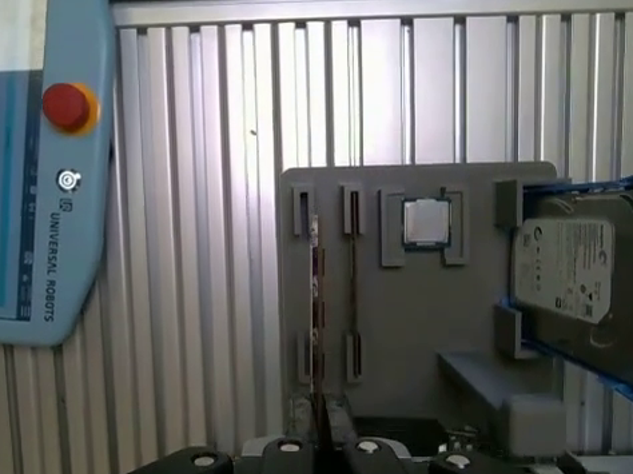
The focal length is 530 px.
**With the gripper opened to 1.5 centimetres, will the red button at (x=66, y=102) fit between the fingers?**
No.

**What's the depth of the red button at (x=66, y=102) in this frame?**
It's about 13.8 inches away.

